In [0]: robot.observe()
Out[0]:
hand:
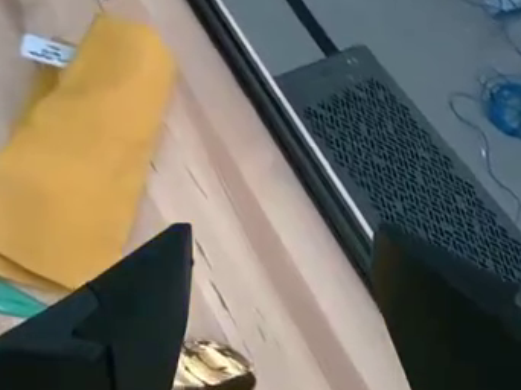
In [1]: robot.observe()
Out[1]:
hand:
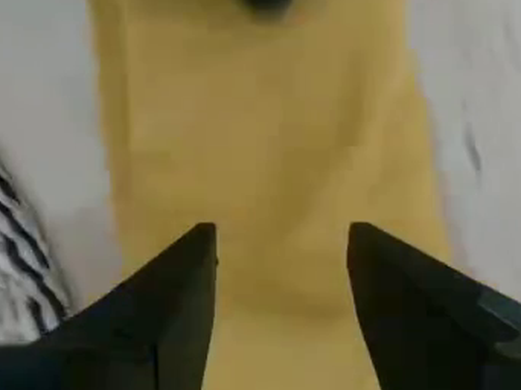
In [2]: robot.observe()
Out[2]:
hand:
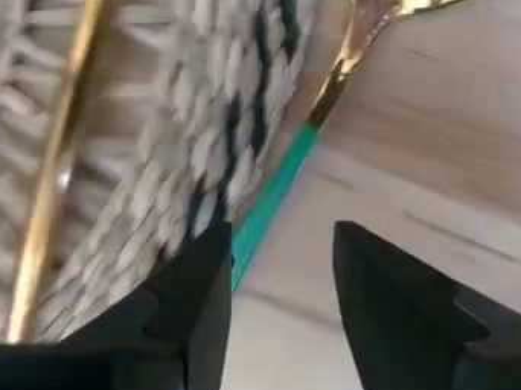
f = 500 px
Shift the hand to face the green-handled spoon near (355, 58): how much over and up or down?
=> Right by 0.6 inches and up by 1.5 inches
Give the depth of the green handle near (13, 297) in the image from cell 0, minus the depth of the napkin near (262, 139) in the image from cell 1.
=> 6.2 inches
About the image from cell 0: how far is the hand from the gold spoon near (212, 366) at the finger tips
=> 10.7 inches
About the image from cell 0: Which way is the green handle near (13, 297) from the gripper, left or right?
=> Left
